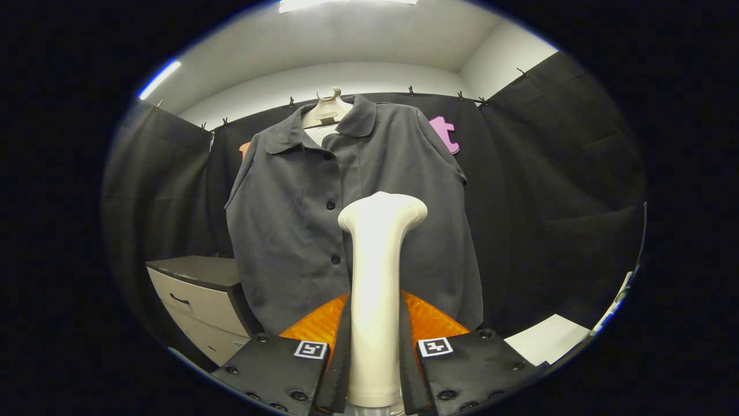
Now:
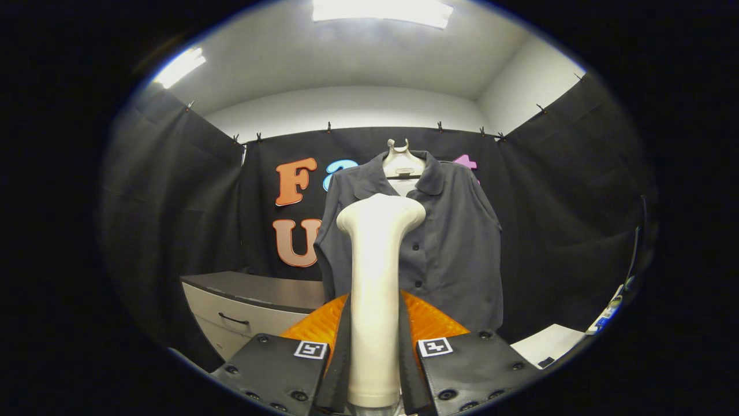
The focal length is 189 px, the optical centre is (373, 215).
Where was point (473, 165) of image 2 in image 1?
[450, 127]
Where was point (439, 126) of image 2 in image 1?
[410, 90]
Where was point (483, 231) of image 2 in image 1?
[435, 180]
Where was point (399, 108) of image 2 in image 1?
[372, 80]
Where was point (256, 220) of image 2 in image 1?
[222, 203]
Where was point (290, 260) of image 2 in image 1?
hidden
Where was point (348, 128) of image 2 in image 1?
[311, 100]
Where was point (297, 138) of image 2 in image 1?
[260, 116]
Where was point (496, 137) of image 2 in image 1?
[477, 102]
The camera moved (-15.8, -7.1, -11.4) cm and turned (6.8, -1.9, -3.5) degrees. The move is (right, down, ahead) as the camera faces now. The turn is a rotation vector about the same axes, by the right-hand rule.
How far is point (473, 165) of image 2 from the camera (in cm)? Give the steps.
Same point in image 1: (450, 127)
Lens distortion: too large to triangulate
Depth ≈ 114.9 cm
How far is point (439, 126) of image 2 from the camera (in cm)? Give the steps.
Same point in image 1: (410, 90)
Lens distortion: too large to triangulate
Depth ≈ 126.2 cm
